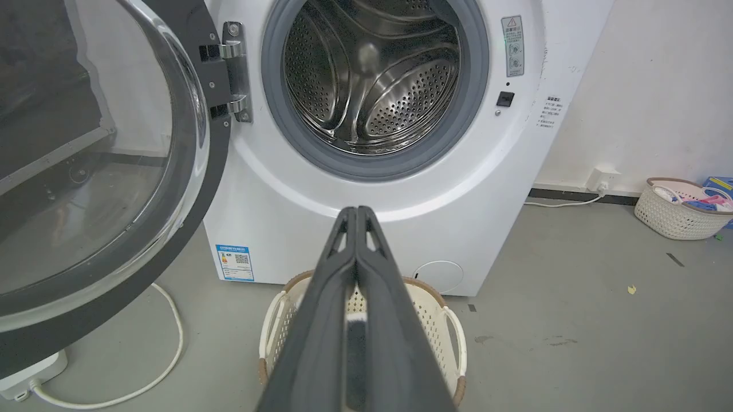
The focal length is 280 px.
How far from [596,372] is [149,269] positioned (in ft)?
2.756

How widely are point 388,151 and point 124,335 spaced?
2.080ft

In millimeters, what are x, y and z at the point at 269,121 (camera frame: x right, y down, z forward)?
(-154, -127, 450)

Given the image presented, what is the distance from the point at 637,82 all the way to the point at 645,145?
0.272 metres

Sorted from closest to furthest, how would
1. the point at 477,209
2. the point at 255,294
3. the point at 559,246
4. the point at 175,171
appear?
the point at 175,171 → the point at 477,209 → the point at 255,294 → the point at 559,246

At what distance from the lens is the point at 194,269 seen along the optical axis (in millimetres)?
688

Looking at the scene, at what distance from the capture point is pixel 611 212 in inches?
43.45

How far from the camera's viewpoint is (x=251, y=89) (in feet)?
1.385

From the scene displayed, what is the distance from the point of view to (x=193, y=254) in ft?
2.393

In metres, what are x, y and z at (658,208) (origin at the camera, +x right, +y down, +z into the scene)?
(1.110, 0.032, 1.001)

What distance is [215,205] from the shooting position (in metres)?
0.515

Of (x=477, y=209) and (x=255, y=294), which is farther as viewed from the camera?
(x=255, y=294)

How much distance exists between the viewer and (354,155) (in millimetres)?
511

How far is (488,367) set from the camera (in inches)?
22.03

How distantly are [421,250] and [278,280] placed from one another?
323 millimetres

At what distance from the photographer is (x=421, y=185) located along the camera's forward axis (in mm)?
512

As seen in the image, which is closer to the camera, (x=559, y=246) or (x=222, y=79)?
(x=222, y=79)

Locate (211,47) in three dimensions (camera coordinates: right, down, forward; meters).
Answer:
(-0.193, -0.192, 0.344)

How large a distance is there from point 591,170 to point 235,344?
1.330m

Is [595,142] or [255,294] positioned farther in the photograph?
[595,142]

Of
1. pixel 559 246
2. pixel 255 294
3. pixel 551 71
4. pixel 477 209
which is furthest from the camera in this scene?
pixel 559 246

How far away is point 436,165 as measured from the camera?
1.610 ft

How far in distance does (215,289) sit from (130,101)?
19.23 inches
